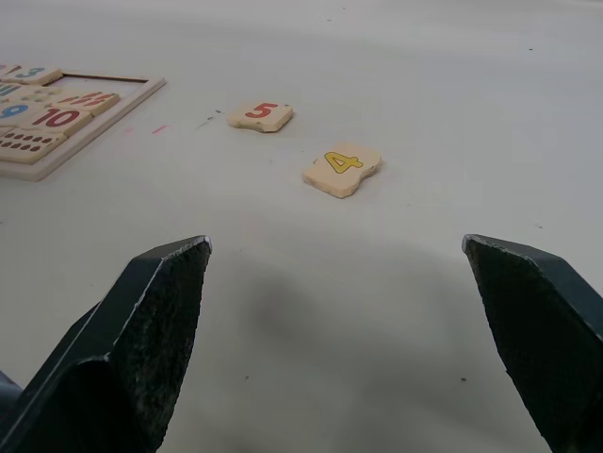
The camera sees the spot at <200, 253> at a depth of 9.5 cm.
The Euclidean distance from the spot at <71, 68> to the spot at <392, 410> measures 34.6 cm.
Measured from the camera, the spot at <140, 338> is 6.2 cm away.
